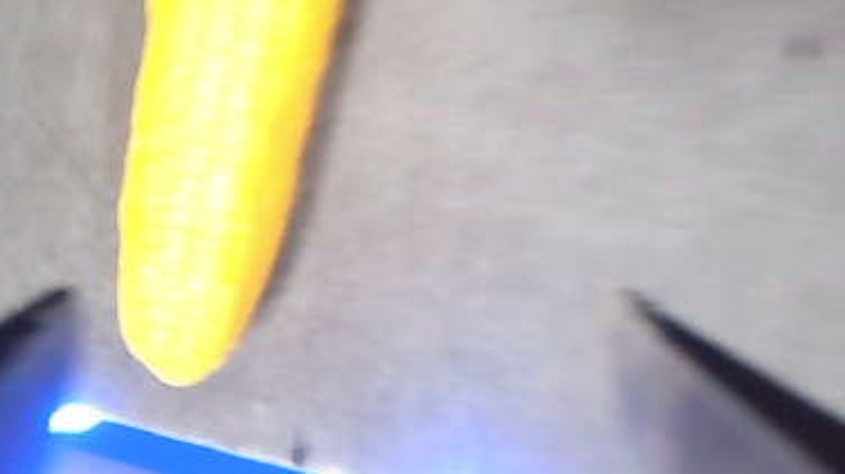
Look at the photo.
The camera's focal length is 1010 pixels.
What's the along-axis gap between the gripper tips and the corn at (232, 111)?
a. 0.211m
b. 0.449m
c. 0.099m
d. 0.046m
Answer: c
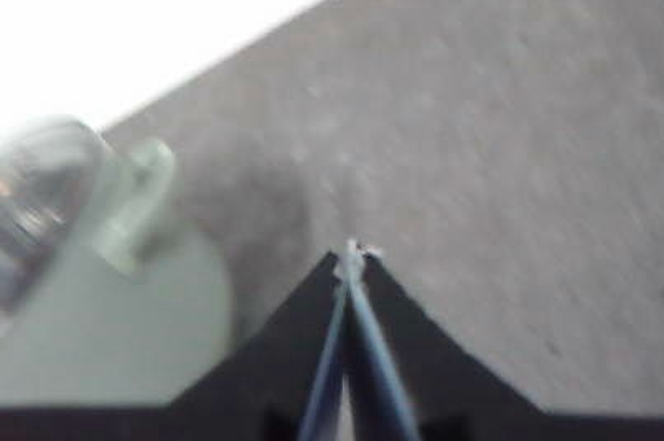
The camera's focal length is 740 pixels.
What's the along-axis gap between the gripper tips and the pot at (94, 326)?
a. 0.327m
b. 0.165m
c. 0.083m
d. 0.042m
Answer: b
